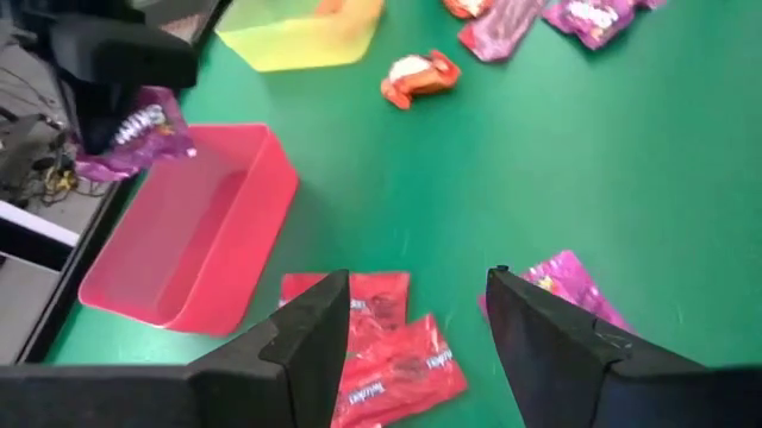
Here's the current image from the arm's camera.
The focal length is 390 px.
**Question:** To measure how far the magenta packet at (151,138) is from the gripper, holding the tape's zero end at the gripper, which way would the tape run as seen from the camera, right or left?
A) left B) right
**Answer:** A

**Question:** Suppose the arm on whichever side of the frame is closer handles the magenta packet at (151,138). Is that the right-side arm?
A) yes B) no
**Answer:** B

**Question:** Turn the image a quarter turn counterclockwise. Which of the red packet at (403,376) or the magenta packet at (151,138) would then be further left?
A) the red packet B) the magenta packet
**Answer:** B

